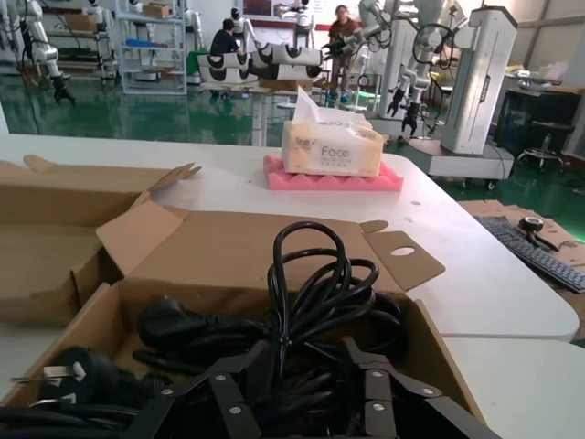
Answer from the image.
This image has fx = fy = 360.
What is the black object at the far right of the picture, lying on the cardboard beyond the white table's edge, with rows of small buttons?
A computer keyboard
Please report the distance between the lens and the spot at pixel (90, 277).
1.0ft
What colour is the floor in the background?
Green
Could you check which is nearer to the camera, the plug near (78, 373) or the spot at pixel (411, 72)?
The plug near (78, 373)
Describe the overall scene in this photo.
A gripper is reaching into an open cardboard box of black power cables on a white table, with another open box to the left and a pack of tissues further back. Behind the table is a workshop or lab with several robot arms, shelving and two people.
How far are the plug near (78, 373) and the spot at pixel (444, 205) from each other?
1.8ft
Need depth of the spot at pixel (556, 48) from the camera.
12.4ft
